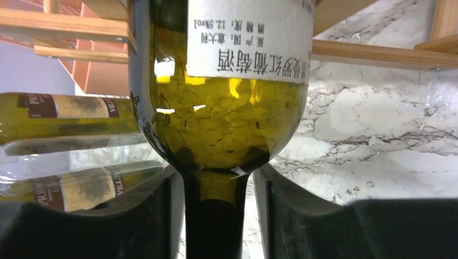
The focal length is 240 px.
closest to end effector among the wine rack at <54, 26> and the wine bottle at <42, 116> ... The wine rack.
